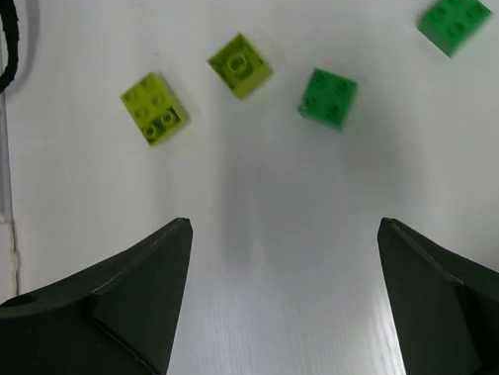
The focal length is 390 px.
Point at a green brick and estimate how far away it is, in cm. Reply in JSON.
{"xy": [457, 16], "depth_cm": 24.8}
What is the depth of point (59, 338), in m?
0.06
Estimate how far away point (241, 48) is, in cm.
27.3
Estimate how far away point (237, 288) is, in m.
0.28
